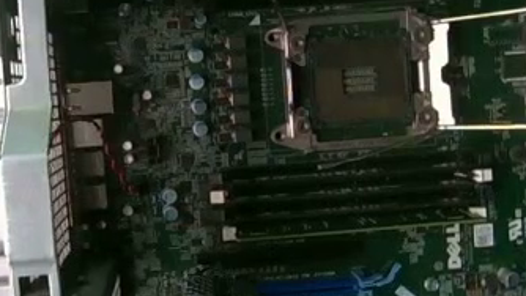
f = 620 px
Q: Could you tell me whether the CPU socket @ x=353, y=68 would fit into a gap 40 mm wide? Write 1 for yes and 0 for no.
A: 0
